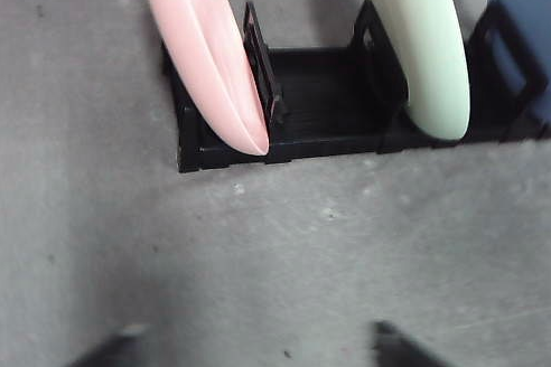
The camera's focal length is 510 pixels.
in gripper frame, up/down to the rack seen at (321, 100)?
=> Up: 9 mm.
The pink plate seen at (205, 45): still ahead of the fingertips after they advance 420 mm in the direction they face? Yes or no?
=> No.
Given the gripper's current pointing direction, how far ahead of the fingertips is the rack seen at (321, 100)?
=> 371 mm.
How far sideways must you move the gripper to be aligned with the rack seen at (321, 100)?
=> Right: 58 mm.
